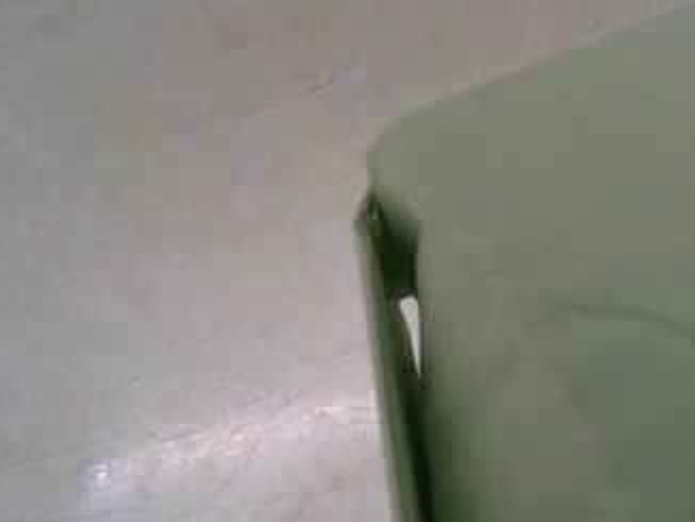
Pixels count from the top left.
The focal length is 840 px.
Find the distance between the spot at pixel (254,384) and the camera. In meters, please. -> I'd say 0.267 meters.
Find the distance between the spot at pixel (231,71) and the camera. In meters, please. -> I'd say 0.236 meters.
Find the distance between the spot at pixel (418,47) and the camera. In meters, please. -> I'd say 0.245 meters.
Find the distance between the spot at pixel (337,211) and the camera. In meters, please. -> I'd say 0.256 meters.
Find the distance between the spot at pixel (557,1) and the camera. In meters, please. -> I'd say 0.250 meters.
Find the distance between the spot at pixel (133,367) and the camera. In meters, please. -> I'd say 0.256 meters.
